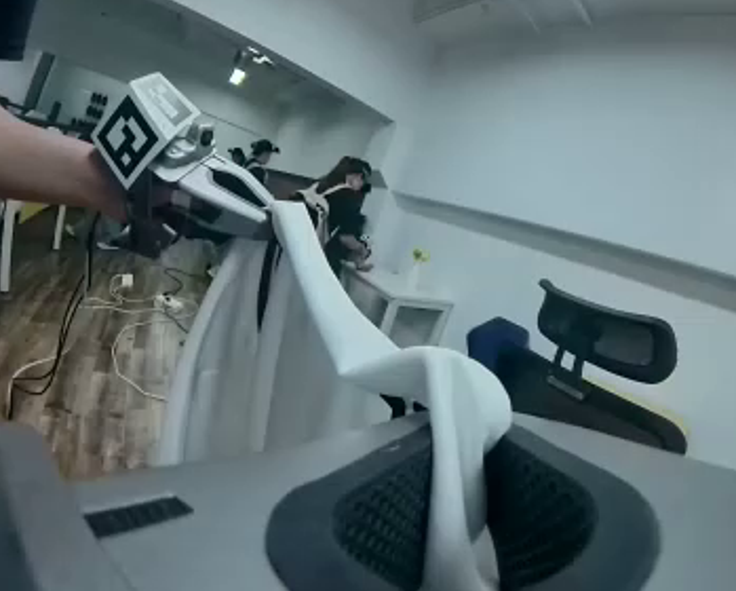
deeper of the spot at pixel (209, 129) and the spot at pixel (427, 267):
the spot at pixel (427, 267)
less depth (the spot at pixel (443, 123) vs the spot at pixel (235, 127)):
the spot at pixel (443, 123)
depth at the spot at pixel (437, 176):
8.3 ft
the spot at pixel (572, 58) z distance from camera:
5.0 ft
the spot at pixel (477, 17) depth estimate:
6.7 ft
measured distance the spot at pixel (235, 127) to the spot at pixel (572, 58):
22.9 ft
